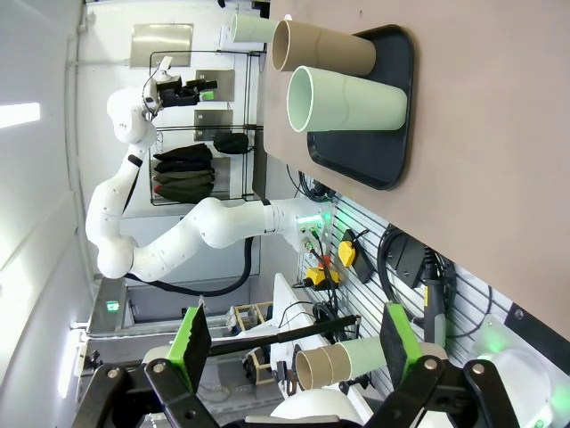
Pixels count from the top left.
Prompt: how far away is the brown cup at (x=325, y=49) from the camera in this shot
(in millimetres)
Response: 435 mm

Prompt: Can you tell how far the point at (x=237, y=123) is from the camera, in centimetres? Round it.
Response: 422 cm

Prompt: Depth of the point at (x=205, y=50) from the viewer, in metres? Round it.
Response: 3.80 m

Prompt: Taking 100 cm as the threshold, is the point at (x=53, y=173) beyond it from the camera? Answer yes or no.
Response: yes

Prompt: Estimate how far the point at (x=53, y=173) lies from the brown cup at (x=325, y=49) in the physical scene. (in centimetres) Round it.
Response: 374 cm

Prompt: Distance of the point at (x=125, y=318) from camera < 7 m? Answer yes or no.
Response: yes

